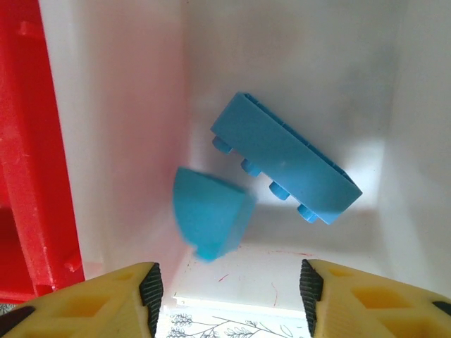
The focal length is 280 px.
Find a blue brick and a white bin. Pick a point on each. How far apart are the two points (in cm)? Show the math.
Blue brick: pixel (246, 127), depth ≈ 10.8 cm
White bin: pixel (354, 73), depth ≈ 12.8 cm
Difference in the image plane ≈ 5.9 cm
Depth difference = 12.8 − 10.8 = 2.0 cm
Straight-line distance = √(difference in the image plane² + depth difference²) = √(5.9² + 2.0²) = 6.2 cm
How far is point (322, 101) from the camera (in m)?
0.13
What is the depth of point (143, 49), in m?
0.10
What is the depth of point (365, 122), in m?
0.13
